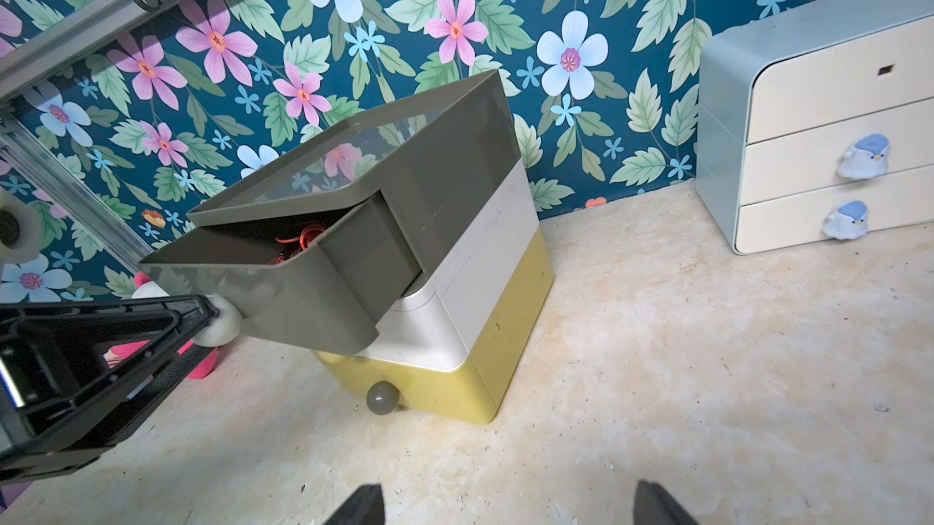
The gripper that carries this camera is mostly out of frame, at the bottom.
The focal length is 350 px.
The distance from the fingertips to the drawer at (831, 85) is 14.4 inches.
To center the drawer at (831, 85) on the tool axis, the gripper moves 9.8 inches right and 4.3 inches up.
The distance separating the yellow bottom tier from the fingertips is 7.5 inches.
